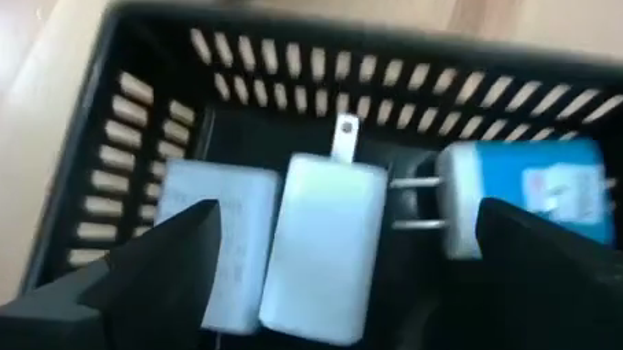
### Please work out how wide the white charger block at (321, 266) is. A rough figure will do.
3cm

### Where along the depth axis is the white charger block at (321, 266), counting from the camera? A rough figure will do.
11cm

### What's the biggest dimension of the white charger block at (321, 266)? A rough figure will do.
4cm

